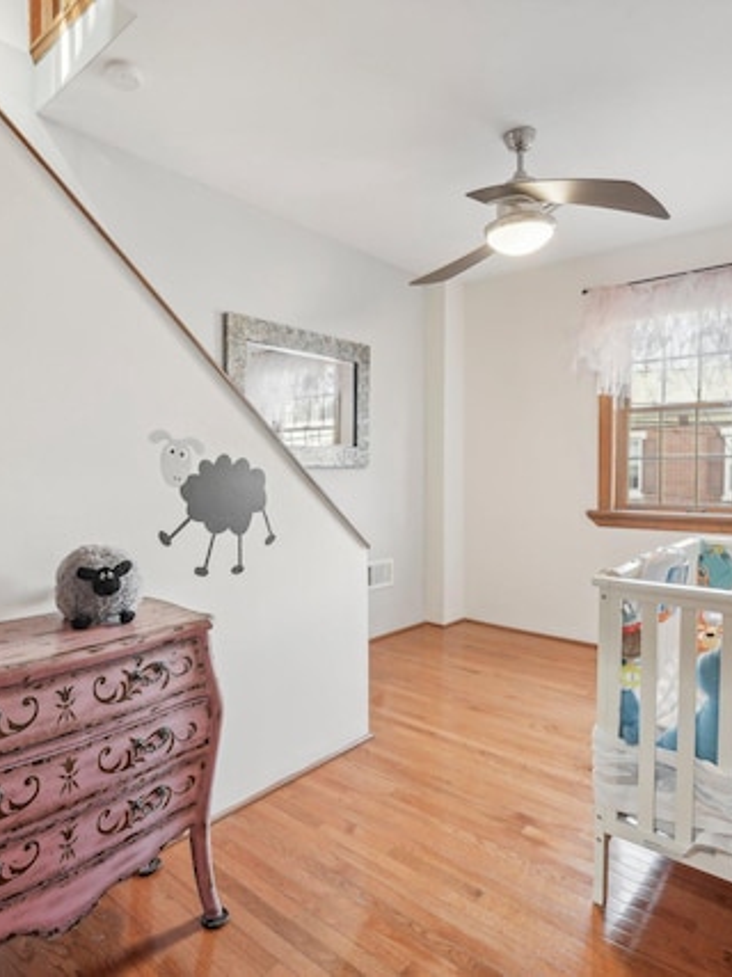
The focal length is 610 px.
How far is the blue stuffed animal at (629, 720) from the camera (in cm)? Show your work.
Edge pixels: (630, 688), (628, 744)
Real span ≈ 14.5 cm
Apparent span = √((630 − 628)² + (744 − 688)²) = 56 px
Depth = focal length × real span / apparent span = 610 × 14.5 / 56 = 157.9 cm
